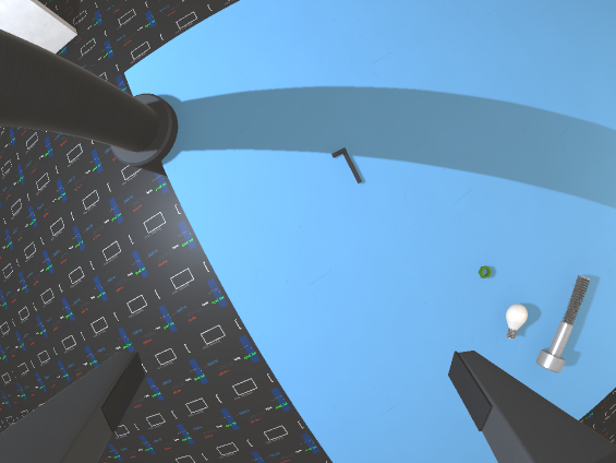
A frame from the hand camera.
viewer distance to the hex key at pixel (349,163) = 357 millimeters
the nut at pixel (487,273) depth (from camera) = 351 millimeters
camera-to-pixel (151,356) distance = 1030 millimeters
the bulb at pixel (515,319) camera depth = 330 millimeters
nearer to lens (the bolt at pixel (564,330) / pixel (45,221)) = The bolt at pixel (564,330)
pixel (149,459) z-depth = 1045 millimeters
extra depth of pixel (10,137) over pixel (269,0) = 693 millimeters
